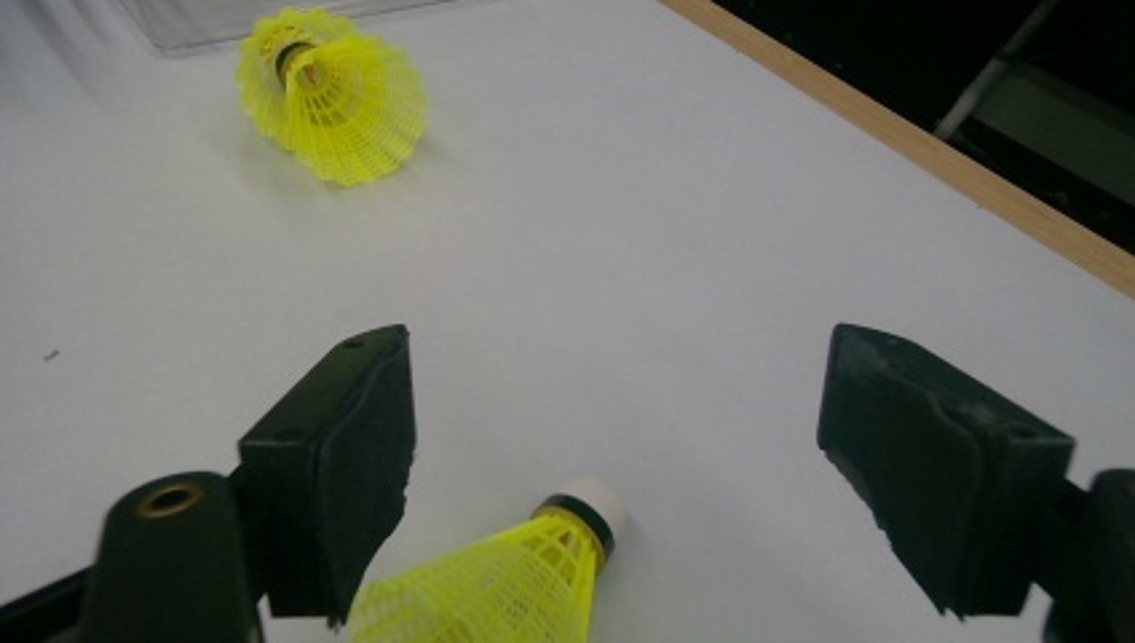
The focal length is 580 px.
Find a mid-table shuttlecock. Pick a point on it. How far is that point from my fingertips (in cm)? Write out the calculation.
Where the fingertips would meet: pixel (612, 366), depth: about 11.2 cm
Mid-table shuttlecock: pixel (333, 92), depth: about 28.1 cm
Forward = object depth - fingertip depth = 28.1 - 11.2 = 16.9 cm
Right of the fingertips: about -12.2 cm
Down from the fingertips: about -12.1 cm
Total distance = sqrt(forward^2 + right^2 + down^2) = sqrt(16.9^2 + (-12.2)^2 + (-12.1)^2) = 24.1 cm
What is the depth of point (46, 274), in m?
0.215
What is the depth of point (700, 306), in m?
0.268
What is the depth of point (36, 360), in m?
0.194
